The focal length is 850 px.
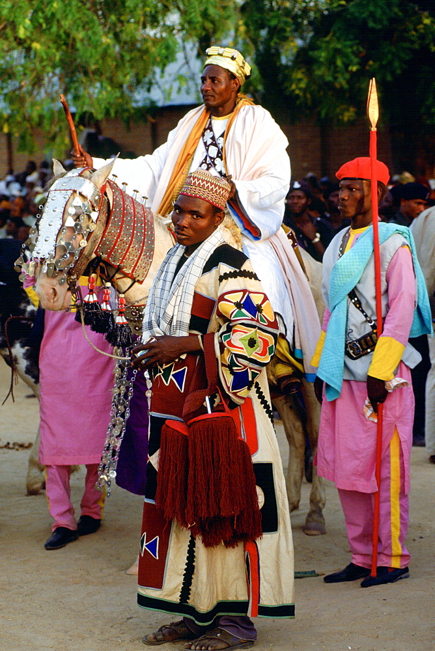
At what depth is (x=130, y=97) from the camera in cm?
1476

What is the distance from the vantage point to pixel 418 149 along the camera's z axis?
16.0 meters

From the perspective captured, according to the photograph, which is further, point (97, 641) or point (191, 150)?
point (191, 150)

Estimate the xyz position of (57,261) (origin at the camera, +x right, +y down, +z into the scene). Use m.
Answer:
(-0.82, -0.33, 4.35)

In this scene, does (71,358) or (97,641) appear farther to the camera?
(71,358)

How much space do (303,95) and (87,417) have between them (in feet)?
35.8

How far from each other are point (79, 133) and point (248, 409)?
14.0 meters

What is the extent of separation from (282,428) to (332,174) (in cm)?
962

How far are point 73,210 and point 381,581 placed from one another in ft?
8.85

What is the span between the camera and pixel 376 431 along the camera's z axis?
16.0 feet

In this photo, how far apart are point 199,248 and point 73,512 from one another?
9.01 feet

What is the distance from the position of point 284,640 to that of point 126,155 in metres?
16.7

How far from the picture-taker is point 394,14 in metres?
13.7

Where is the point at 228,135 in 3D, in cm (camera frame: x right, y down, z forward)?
(7, -126, 563)

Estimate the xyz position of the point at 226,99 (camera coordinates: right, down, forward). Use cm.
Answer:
(6, -151, 569)

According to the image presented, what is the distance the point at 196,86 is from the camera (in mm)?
14547

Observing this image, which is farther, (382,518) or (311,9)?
(311,9)

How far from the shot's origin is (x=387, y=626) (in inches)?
165

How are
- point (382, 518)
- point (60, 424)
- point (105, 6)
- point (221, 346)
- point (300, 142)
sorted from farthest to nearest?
point (300, 142), point (105, 6), point (60, 424), point (382, 518), point (221, 346)

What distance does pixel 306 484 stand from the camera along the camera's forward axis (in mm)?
7547

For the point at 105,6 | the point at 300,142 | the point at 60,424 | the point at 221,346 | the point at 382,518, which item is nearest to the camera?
the point at 221,346

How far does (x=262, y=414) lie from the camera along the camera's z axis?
3.99 metres

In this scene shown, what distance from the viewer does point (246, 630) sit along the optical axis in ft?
13.0
